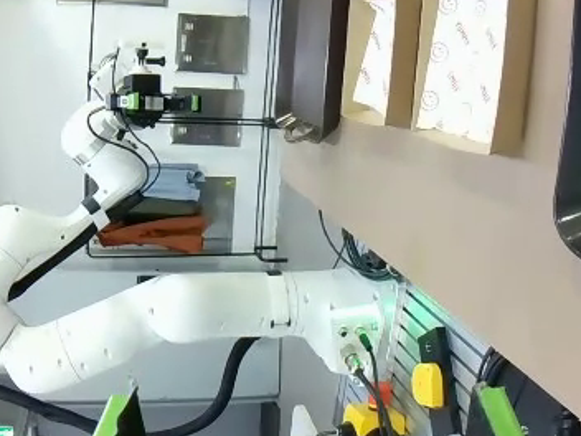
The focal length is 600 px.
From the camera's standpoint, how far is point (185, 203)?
4252 mm

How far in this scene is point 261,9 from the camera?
4161 mm

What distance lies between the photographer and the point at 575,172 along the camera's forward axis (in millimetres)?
326

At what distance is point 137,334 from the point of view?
0.91 m

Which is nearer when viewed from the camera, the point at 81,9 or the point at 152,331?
the point at 152,331

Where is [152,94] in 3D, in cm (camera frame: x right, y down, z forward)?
(-22.6, -20.2, 95.3)

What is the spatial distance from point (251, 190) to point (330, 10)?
11.807 ft

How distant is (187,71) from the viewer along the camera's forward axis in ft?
13.58

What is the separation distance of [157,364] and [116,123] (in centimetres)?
360.4

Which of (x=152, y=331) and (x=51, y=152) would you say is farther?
(x=51, y=152)

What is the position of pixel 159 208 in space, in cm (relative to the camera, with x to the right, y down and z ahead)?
(-93.9, -6.8, 422.3)

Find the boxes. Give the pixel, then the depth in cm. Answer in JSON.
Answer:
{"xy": [472, 50], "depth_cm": 43.6}

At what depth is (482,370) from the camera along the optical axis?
2.240ft

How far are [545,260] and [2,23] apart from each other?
433.0cm

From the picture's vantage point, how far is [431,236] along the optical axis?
544mm

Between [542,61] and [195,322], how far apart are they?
2.236ft

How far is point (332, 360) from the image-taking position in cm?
99.3

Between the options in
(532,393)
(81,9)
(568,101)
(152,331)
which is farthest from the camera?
(81,9)
